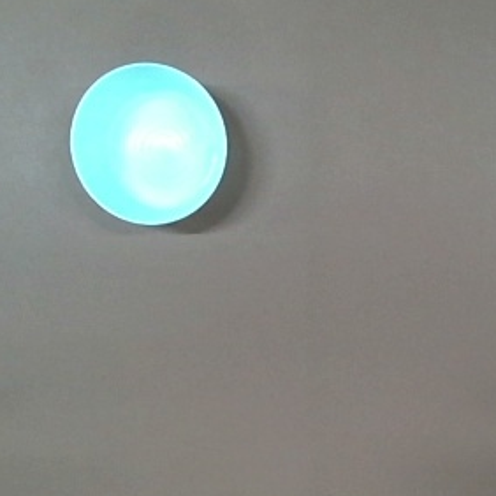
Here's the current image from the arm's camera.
Operator: For a two-finger grasp, how wide is the blue bowl? No need to be exact.
Robot: 12 cm
